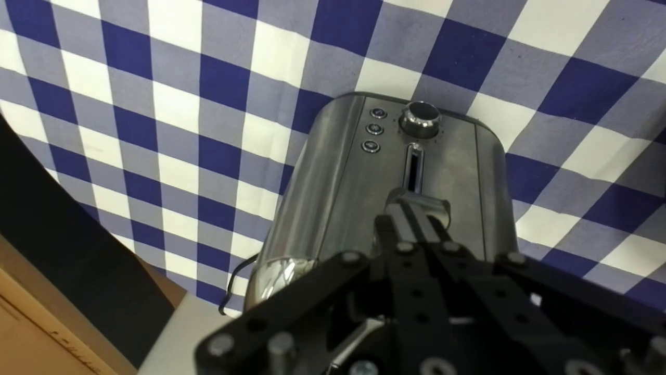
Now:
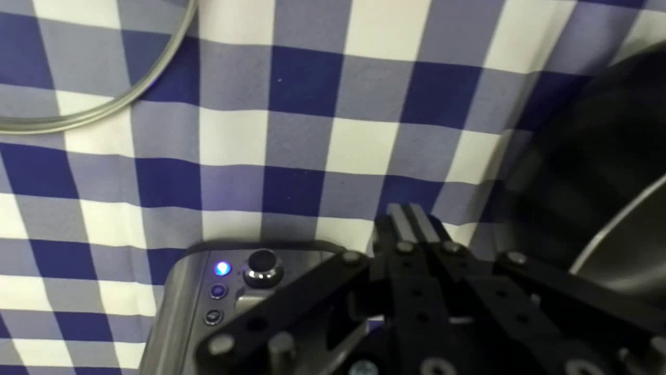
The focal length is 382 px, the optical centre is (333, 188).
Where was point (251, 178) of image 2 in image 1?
[426, 30]
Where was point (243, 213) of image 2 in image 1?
[402, 71]
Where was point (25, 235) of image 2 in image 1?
[199, 48]
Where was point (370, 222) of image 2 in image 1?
[532, 111]
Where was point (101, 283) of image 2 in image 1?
[247, 115]
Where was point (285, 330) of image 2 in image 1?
on the gripper
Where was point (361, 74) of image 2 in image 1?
out of view
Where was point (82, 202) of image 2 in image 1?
[258, 23]
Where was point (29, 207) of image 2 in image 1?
[211, 18]
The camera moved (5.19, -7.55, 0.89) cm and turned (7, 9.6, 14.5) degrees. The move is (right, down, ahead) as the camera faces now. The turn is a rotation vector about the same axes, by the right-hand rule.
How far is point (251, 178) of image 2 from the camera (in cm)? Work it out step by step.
In image 1: (426, 30)
Lens distortion: small
Without the rotation = (426, 30) rotated by (-7, -9.6, -14.5) degrees = (324, 75)
Parallax in y = 75 - 178 = -103 px
Pixels from centre = 75 - 188 = -113 px
Depth = (focal length × move down - pixels from centre × move ahead) / parallax = (382 × (-7.55) - (-113) × 0.89) / (-103) = (-2884.1 - (-100.57)) / (-103) = -2783.53 / (-103) = 27.0 cm
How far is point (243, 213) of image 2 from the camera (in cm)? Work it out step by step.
In image 1: (402, 71)
Lens distortion: small
Without the rotation = (402, 71) rotated by (-7, -9.6, -14.5) degrees = (312, 116)
Parallax in y = 116 - 213 = -97 px
Pixels from centre = 116 - 188 = -72 px
Depth = (focal length × move down - pixels from centre × move ahead) / parallax = (382 × (-7.55) - (-72) × 0.89) / (-97) = (-2884.1 - (-64.08)) / (-97) = -2820.02 / (-97) = 29.1 cm
